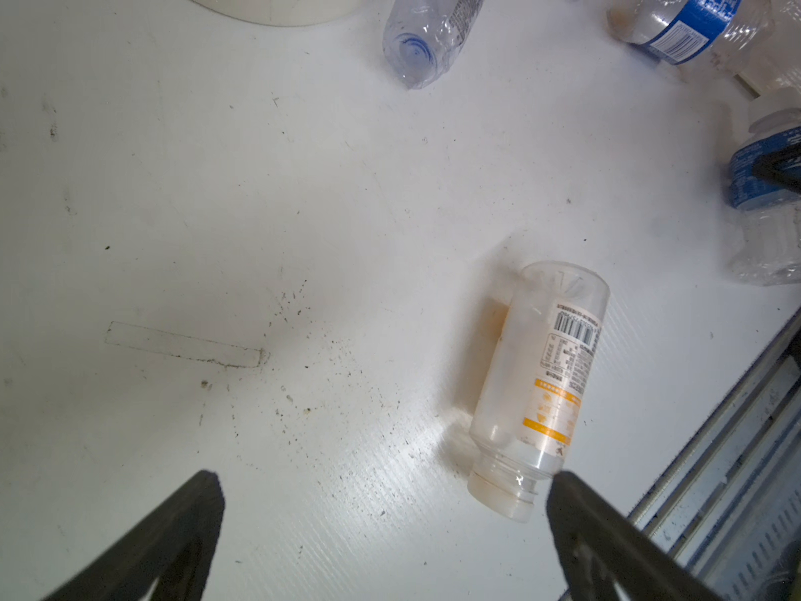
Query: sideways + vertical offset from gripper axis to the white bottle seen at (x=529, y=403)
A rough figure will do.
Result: Aligning the claw with the white bottle seen at (x=529, y=403) in the tool frame takes 8 centimeters to the right and 5 centimeters down.
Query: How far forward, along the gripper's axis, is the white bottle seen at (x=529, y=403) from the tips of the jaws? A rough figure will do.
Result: The white bottle seen at (x=529, y=403) is 8 centimeters ahead.
